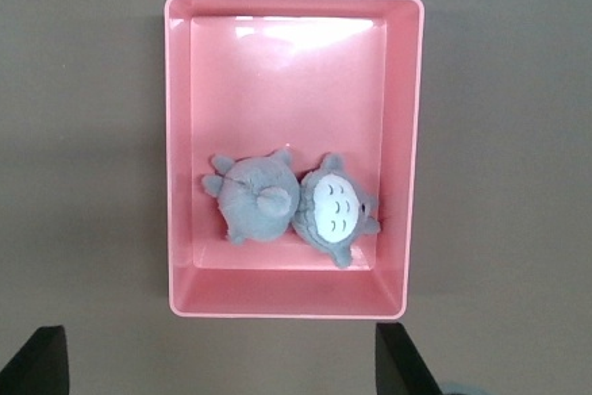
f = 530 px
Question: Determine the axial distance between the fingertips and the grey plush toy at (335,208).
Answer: 37.2 cm

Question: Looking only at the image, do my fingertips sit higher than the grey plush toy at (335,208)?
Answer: no

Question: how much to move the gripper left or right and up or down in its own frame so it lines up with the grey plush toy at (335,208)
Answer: 9.7 cm to the right; 5.2 cm down

